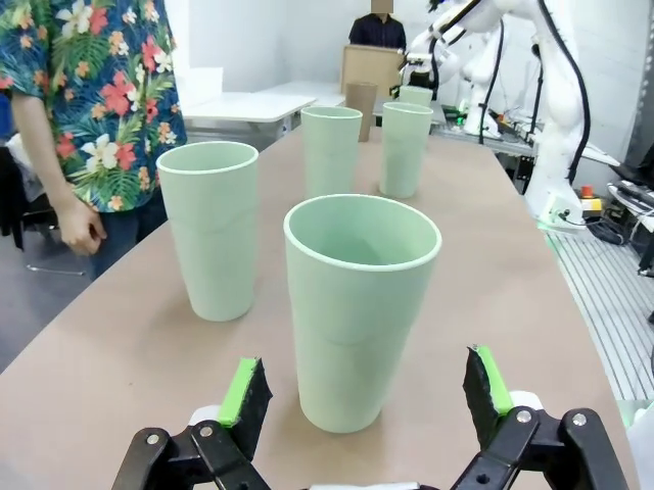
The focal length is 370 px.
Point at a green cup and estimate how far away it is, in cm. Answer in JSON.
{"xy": [360, 307], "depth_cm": 18.0}
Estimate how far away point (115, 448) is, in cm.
22.2
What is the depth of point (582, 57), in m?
2.786
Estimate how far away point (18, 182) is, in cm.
155.8
